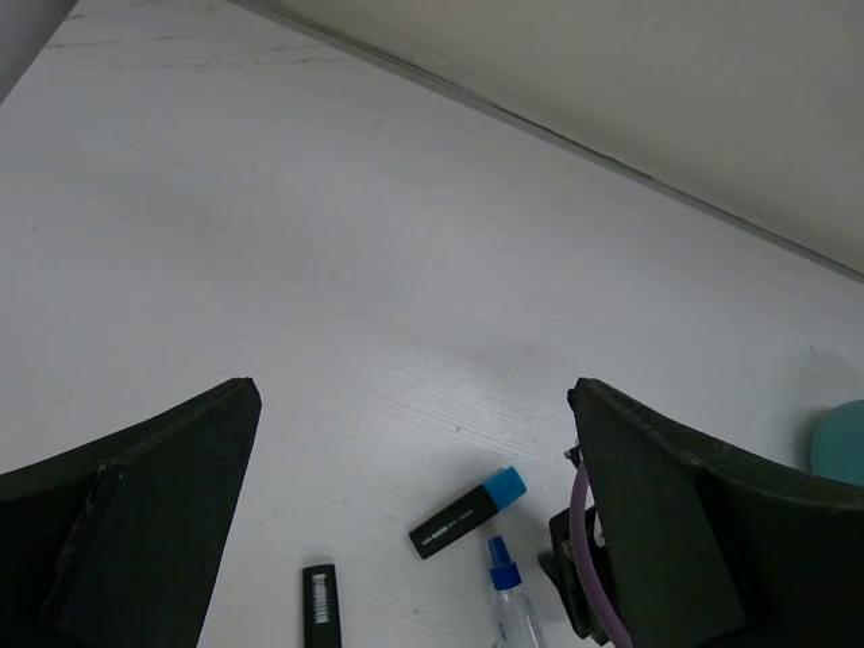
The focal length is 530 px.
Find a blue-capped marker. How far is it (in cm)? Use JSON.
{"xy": [467, 512], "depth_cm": 42.9}
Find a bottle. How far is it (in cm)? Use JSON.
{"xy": [509, 594], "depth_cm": 41.4}
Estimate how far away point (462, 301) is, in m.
0.498
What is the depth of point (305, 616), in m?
0.382
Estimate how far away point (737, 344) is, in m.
0.570
